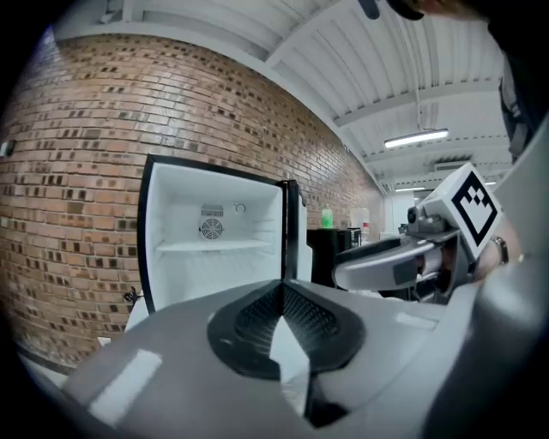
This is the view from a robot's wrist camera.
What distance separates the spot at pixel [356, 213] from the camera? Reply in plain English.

Roughly 158.7 centimeters.

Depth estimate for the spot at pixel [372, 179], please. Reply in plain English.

Depth: 331.7 centimeters.

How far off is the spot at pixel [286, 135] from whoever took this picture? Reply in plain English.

Approximately 101.9 centimeters.

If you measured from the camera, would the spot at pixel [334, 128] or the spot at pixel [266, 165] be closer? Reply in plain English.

The closer one is the spot at pixel [266, 165].

